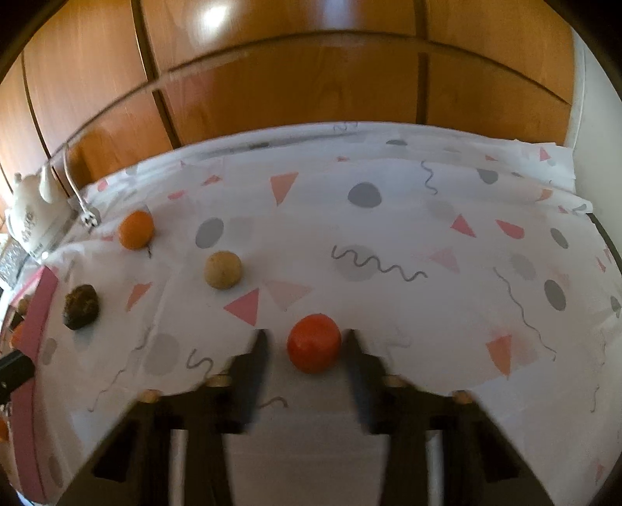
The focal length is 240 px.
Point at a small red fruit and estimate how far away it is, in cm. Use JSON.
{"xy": [314, 341], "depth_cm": 10.4}
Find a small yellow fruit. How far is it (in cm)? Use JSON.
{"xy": [223, 267], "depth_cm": 14.8}
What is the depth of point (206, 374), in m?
0.120
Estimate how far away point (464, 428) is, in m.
0.050
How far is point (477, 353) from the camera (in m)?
0.104
